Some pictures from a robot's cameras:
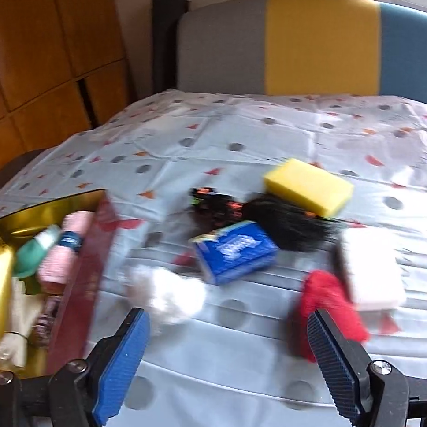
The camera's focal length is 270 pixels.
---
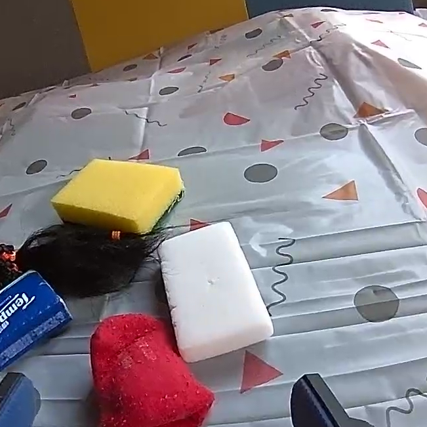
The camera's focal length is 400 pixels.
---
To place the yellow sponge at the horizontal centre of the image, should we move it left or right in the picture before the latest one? left
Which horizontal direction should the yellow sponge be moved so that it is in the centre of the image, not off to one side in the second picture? right
